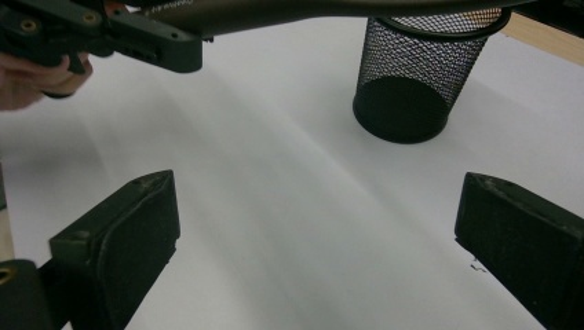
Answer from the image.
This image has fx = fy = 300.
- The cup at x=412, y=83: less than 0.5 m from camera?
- yes
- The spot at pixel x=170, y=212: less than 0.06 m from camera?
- no
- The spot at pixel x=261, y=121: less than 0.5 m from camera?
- yes
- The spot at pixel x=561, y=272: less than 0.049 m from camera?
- no
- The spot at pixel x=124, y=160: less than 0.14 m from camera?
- no
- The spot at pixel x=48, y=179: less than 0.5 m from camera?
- yes
